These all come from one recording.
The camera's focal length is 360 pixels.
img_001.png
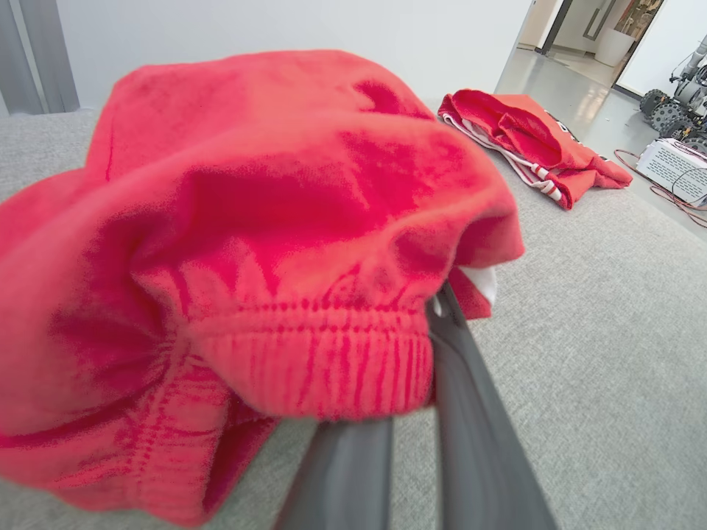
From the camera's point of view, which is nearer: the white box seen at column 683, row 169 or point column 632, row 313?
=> point column 632, row 313
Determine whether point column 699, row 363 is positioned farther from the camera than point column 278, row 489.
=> Yes
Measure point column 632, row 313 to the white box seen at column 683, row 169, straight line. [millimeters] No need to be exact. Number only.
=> 1633
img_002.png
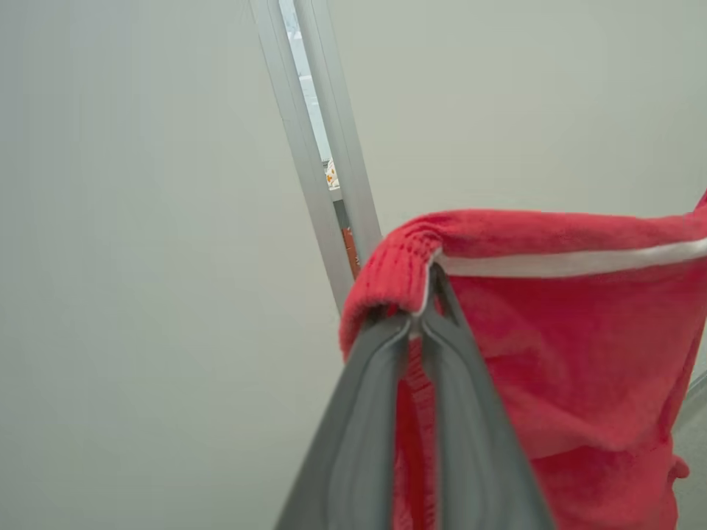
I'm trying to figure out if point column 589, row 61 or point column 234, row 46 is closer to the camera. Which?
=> point column 234, row 46
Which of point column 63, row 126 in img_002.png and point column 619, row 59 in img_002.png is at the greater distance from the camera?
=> point column 619, row 59 in img_002.png
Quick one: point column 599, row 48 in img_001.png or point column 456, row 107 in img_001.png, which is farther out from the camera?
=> point column 599, row 48 in img_001.png
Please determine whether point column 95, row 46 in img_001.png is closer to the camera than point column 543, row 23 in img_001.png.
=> Yes
